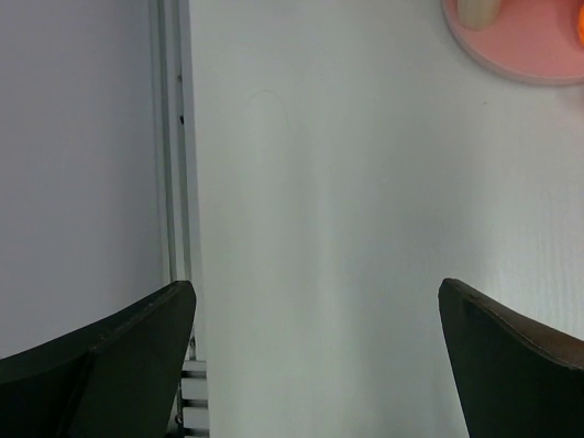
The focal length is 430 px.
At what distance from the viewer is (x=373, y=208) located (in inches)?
14.47

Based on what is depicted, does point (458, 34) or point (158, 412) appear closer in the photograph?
point (158, 412)

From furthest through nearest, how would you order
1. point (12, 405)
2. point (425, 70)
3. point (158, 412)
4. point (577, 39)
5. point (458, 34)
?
point (425, 70) > point (458, 34) > point (577, 39) > point (158, 412) > point (12, 405)

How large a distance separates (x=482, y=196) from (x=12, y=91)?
0.380 meters

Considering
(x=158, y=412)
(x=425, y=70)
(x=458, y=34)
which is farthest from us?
(x=425, y=70)

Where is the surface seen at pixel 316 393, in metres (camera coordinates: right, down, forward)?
(0.022, 0.156, 0.376)

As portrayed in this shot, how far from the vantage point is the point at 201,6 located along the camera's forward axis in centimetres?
44.1

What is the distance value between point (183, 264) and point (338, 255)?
0.171 metres

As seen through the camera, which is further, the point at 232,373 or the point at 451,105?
the point at 232,373

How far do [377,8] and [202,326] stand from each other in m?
0.338

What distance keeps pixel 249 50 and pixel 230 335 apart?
10.73 inches

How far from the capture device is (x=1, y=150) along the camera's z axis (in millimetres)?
334

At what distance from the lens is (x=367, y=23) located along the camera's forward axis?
0.378 m

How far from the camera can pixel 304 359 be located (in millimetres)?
382

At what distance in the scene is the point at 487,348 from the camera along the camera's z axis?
0.103m

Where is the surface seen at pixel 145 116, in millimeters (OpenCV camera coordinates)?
(-161, -113, 485)

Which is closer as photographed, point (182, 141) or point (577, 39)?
point (577, 39)

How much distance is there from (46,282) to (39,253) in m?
0.024

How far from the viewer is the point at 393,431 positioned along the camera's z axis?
1.152 feet

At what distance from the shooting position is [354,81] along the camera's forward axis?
0.380 metres

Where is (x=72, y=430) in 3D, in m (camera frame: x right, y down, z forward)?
(-0.040, 0.038, 0.077)

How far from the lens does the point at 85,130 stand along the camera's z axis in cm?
40.9

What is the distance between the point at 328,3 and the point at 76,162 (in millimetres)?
268
